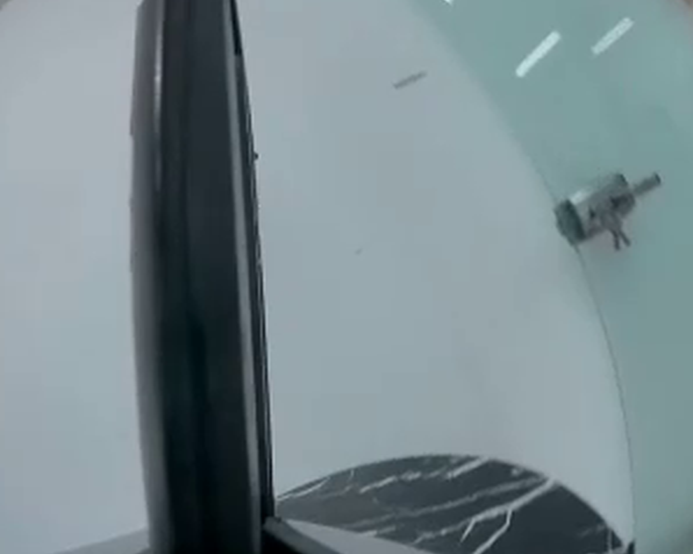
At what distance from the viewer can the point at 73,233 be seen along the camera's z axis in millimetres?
732

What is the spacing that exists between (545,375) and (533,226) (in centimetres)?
31.1

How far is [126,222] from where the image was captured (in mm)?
739

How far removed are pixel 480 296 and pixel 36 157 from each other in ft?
3.885

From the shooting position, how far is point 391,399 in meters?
0.738

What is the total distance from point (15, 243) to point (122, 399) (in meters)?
0.574

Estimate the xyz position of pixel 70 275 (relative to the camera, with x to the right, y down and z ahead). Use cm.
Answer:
(-69.4, -3.2, 72.7)

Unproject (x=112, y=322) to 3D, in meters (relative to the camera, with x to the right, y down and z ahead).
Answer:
(-0.564, 0.095, 0.726)

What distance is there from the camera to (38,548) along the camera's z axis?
663 millimetres

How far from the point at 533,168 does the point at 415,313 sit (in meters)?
0.409

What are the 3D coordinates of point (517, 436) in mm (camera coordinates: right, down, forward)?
(396, 329, 737)

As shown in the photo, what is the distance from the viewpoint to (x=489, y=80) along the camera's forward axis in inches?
30.77

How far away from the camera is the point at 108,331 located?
0.724 m

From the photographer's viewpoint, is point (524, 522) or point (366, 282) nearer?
point (524, 522)

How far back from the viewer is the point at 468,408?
0.740 m

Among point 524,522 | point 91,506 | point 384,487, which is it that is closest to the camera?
point 524,522

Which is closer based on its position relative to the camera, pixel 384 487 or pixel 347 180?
pixel 384 487

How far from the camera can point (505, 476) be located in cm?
51.2

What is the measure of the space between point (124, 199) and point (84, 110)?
0.302 metres

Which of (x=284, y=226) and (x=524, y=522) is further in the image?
(x=284, y=226)

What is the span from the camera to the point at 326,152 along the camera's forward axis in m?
0.763

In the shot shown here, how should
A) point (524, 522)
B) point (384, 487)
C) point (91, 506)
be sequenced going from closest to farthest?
1. point (524, 522)
2. point (384, 487)
3. point (91, 506)

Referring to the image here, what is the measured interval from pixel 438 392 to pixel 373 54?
74.2 cm
